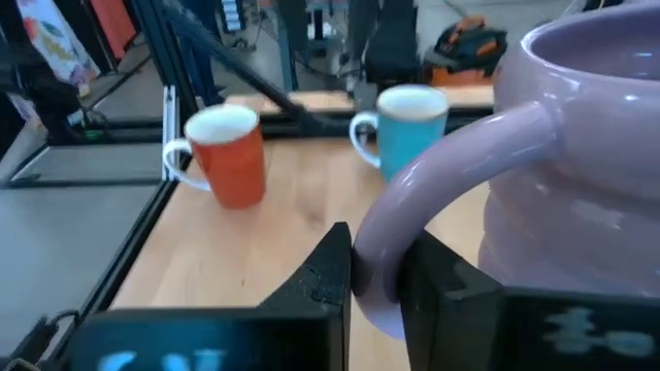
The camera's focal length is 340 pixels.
**Question:** If someone wrongly assumed the orange mug @ (223, 140) and the lilac mug @ (564, 147) were equally far from the camera, would they underestimate or overestimate how big the lilac mug @ (564, 147) is compared with the orange mug @ (223, 140)?
**Answer:** overestimate

**Question:** With view-space z negative in front of the camera, would the lilac mug @ (564, 147) or the orange mug @ (223, 140) have a z of smaller magnitude? Answer the orange mug @ (223, 140) or the lilac mug @ (564, 147).
**Answer:** the lilac mug

**Question:** If you covered the right half of this photo with your hand, would most of the lilac mug @ (564, 147) still be visible?
**Answer:** no

**Question:** If a vertical crop line were drawn between the orange mug @ (223, 140) and the lilac mug @ (564, 147), which side, right or left, should you keep to retain the lilac mug @ (564, 147)?
**Answer:** right

**Question:** Suppose a light puff of air blows the teal mug @ (408, 120) slightly toward the camera's right. Do the teal mug @ (408, 120) and the orange mug @ (223, 140) end up further apart or closer together?
**Answer:** further apart

